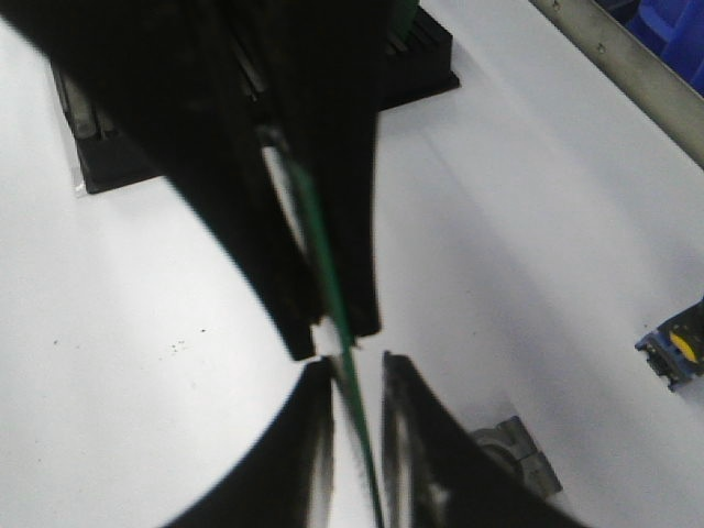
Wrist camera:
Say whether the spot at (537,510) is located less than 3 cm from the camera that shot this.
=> No
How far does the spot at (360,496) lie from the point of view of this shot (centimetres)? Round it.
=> 25 cm
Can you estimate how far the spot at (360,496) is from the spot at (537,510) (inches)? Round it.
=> 8 in
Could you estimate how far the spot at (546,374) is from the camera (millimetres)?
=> 288 mm
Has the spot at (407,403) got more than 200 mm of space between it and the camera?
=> No
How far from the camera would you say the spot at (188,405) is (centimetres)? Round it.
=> 27 cm
